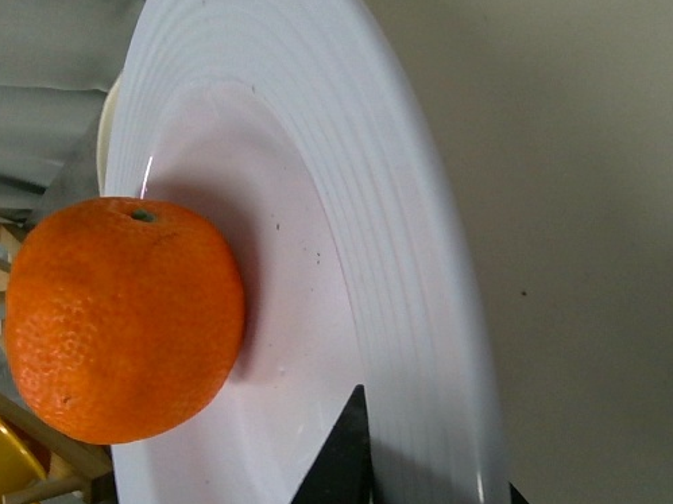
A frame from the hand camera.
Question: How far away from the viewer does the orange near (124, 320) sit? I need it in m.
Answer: 0.133

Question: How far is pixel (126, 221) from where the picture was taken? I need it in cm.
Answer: 14.8

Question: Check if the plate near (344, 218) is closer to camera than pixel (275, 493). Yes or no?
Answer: yes

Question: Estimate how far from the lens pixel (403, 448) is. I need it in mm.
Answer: 70

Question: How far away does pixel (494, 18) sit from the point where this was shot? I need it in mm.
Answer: 115

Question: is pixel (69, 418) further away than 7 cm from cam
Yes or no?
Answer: yes

